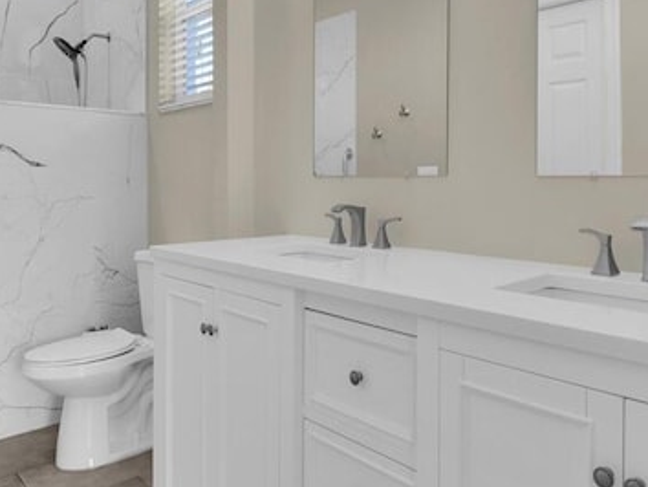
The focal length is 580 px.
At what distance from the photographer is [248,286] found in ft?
4.72

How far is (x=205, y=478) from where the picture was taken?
164 cm

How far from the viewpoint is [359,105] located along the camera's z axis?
74.9 inches

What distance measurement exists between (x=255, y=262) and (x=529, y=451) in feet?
2.52

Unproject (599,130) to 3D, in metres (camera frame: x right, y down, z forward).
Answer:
(0.63, -0.26, 1.31)

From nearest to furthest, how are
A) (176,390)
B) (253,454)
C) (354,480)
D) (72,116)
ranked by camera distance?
(354,480), (253,454), (176,390), (72,116)

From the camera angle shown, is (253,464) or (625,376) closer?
(625,376)

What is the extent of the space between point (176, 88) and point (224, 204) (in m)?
0.83

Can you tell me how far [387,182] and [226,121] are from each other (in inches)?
31.4

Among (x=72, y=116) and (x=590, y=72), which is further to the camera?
(x=72, y=116)

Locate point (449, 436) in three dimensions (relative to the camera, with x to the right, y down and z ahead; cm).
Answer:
(21, 32, 101)

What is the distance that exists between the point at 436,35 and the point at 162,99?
5.61ft

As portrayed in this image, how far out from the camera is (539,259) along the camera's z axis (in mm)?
1450

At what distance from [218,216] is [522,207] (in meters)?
1.31

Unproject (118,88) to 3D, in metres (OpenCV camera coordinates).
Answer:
(-1.17, -0.89, 3.24)

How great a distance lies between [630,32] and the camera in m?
1.24

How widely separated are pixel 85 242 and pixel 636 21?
2512mm

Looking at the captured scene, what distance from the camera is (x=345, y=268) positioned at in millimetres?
1402

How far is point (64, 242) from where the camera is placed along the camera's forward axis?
2794 millimetres

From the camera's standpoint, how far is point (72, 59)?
3.44 metres

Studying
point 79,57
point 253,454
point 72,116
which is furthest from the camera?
point 79,57

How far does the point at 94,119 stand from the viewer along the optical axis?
2.85 metres

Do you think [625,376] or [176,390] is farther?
[176,390]
